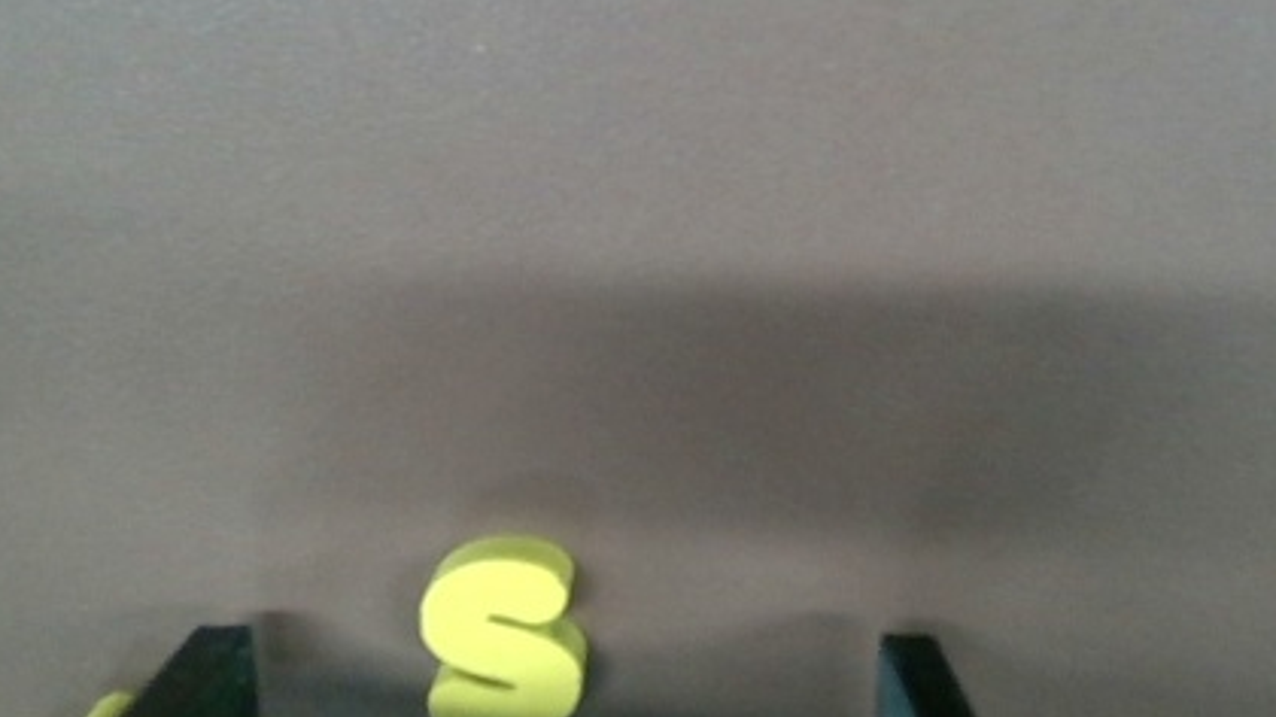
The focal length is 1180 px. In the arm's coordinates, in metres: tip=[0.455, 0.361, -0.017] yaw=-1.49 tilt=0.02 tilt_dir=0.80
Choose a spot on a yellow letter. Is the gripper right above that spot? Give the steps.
Yellow letter: at (502, 633)
Where the gripper would land: (577, 669)
Gap right in the image: about -0.008 m
Gap up in the image: about 0.013 m
Image right, in the arm's axes = (cos(yaw), sin(yaw)) = (cos(-1.49), sin(-1.49)) = (0.081, -0.997)
Image up, in the arm's axes = (-sin(yaw), cos(yaw)) = (0.997, 0.081)
Move = gap right * image right + gap up * image up = -0.008 * (0.081, -0.997) + 0.013 * (0.997, 0.081) = (0.012, 0.009) m
New position = tip + move = (0.455, 0.361) + (0.012, 0.009) = (0.467, 0.370) m
Distance to move = sqrt(0.012^2 + 0.009^2) = 0.015 m
Lined up (within 0.02 m)? 0.015 < 0.02, so yes
